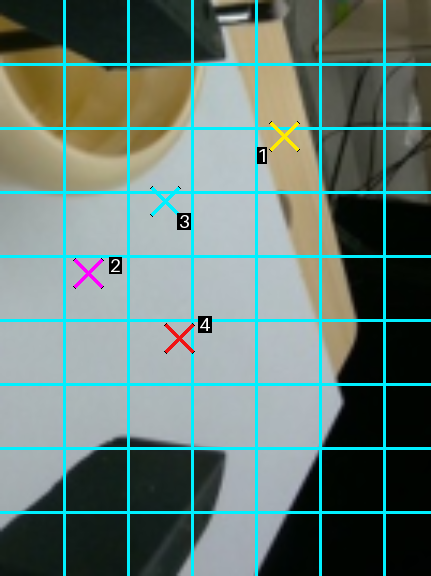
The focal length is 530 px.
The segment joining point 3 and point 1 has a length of 17.4 cm.
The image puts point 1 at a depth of 44.2 cm.
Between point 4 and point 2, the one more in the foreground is point 2.
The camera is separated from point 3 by 31.7 cm.
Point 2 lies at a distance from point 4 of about 9.4 cm.
